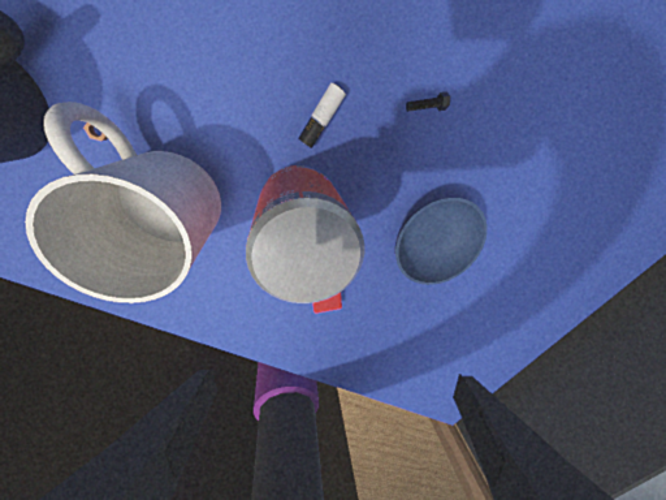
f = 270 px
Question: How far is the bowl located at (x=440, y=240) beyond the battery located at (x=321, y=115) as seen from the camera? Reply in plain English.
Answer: It's 8.6 cm deeper.

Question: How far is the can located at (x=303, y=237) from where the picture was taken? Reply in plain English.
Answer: Around 15.6 cm.

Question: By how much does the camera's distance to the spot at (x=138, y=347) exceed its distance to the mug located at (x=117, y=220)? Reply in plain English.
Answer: The spot at (x=138, y=347) is farther by 35.5 cm.

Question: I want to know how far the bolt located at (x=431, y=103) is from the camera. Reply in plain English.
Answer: It's 22.7 cm away.

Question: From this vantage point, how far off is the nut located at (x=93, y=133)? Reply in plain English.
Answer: About 20.5 cm from the camera.

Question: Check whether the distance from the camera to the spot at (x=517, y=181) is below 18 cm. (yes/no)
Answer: No

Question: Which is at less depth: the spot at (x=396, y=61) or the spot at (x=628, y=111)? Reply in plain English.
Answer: The spot at (x=396, y=61) is nearer.

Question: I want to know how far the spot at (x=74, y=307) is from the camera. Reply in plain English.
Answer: 56.2 cm from the camera.

